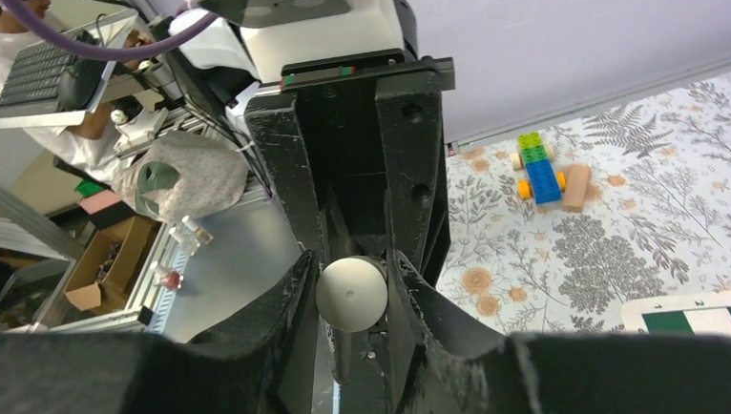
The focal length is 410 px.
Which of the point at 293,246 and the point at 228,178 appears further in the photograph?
the point at 228,178

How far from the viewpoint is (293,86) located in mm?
155

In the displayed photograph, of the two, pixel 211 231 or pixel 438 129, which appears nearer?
pixel 438 129

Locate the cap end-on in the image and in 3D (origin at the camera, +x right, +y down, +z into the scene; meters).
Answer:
[353,295], at (-0.004, 0.028, 0.130)

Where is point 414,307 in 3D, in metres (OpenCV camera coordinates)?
(0.011, 0.022, 0.090)

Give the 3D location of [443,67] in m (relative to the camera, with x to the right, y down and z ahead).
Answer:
(0.029, -0.052, 0.153)

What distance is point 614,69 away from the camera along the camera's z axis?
2.350 ft

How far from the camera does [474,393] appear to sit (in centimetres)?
4.6

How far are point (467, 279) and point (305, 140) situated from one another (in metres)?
0.444

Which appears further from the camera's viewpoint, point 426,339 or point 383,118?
point 383,118

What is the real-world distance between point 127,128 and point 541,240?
4.003 feet

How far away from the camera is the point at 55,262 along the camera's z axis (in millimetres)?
2215

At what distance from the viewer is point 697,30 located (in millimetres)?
669

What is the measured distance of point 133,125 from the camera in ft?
4.060

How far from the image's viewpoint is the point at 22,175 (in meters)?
1.991

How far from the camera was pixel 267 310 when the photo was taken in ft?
0.289

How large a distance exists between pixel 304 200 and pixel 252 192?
74.6 centimetres

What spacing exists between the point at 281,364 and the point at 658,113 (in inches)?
28.87
